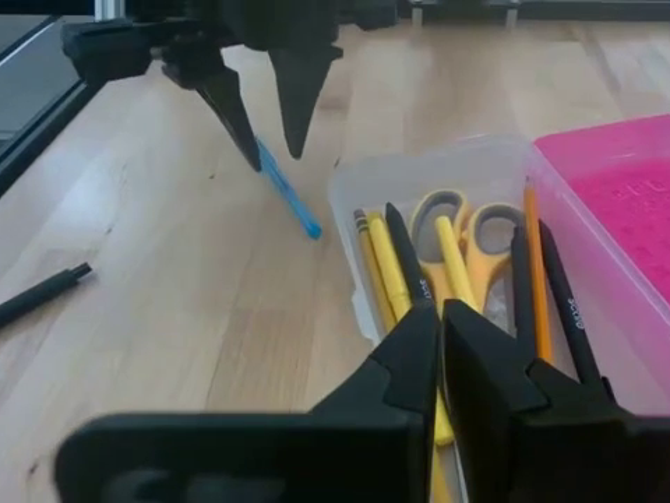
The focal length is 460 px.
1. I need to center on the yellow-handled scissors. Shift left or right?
right
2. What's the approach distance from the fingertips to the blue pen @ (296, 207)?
around 19.6 centimetres
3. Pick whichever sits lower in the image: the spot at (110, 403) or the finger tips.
the spot at (110, 403)
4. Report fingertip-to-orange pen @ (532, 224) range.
around 17.6 centimetres
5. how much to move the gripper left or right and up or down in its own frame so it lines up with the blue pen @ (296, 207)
7.9 centimetres left / 2.4 centimetres down
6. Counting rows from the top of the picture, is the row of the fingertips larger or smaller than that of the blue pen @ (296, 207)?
larger
